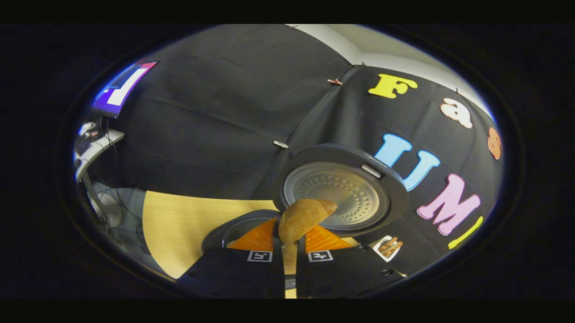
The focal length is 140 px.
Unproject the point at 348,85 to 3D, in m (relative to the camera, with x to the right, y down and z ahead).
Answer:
(0.393, -0.639, 0.613)

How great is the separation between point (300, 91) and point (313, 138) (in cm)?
35.6

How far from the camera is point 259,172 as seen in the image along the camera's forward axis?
96.6 centimetres

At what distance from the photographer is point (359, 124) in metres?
0.617

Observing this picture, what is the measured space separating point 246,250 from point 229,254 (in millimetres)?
13

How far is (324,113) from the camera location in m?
0.757

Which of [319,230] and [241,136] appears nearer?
[319,230]

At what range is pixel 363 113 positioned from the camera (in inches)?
23.02

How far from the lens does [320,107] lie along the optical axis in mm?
757

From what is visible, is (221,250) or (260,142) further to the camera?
(260,142)

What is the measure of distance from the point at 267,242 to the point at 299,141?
0.798 metres

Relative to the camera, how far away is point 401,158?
44.1 cm

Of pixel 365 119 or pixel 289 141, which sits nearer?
pixel 365 119

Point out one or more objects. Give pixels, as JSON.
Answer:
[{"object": "open rice cooker", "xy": [341, 193]}]

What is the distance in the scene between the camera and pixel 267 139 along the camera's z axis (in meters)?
0.851

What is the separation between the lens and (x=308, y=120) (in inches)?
31.66

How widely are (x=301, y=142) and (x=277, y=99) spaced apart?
13.30 inches

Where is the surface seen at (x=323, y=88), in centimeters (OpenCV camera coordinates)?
(22.7, -61.5, 68.2)
